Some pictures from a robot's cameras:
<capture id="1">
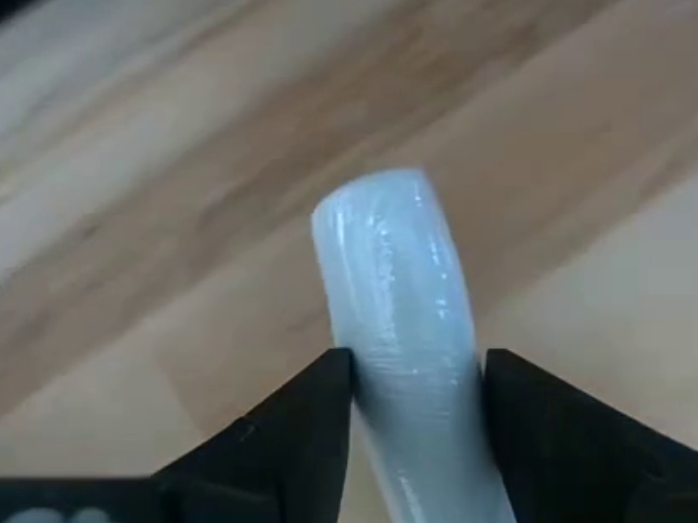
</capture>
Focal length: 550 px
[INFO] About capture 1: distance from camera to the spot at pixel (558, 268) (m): 0.121
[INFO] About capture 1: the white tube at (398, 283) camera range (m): 0.108
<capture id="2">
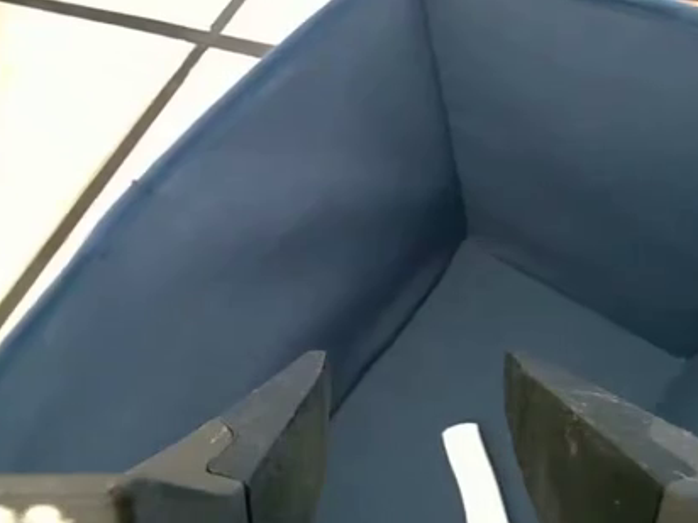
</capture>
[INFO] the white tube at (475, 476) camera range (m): 0.380
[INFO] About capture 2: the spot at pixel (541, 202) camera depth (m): 0.372
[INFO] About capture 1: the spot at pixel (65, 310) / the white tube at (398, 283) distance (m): 0.080
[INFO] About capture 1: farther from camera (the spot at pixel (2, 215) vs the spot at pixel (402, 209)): spot at pixel (2, 215)
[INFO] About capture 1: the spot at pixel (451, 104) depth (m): 0.128
